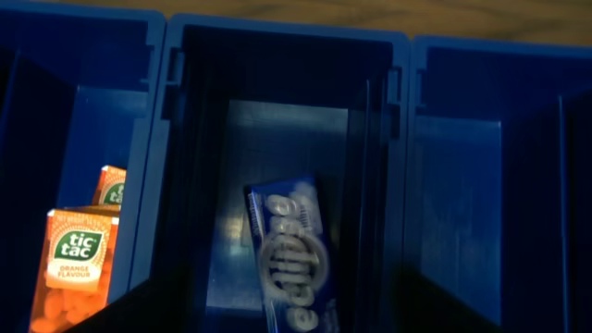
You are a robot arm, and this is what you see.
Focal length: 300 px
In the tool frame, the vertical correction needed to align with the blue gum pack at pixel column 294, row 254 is 32 millimeters down.
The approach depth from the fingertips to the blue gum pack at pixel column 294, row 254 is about 36 millimeters.
